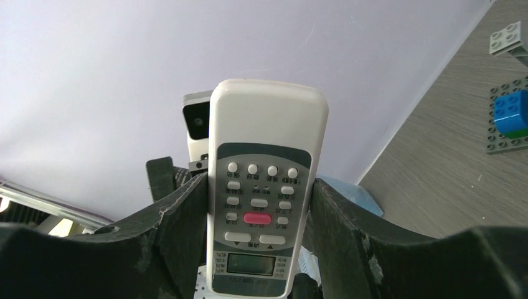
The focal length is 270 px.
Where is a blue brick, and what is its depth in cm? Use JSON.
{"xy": [510, 115], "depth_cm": 38.0}
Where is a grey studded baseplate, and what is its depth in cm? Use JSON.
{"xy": [499, 143], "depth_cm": 41.5}
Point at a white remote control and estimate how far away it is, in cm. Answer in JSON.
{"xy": [268, 113], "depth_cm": 12.4}
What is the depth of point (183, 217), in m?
0.10
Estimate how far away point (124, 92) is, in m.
0.64
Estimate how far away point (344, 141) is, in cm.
74.3
